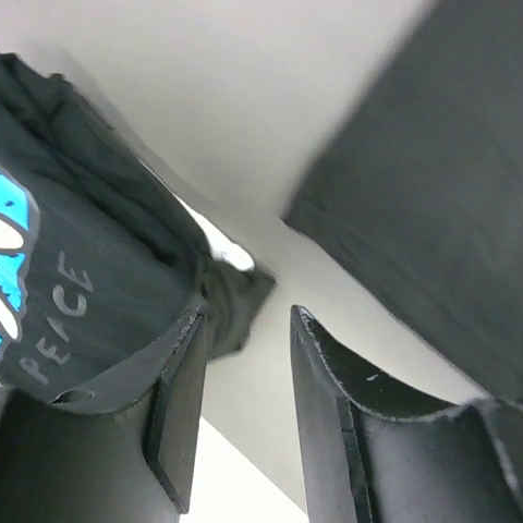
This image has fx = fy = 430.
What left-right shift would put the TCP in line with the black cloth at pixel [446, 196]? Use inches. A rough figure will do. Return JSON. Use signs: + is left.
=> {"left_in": -4}
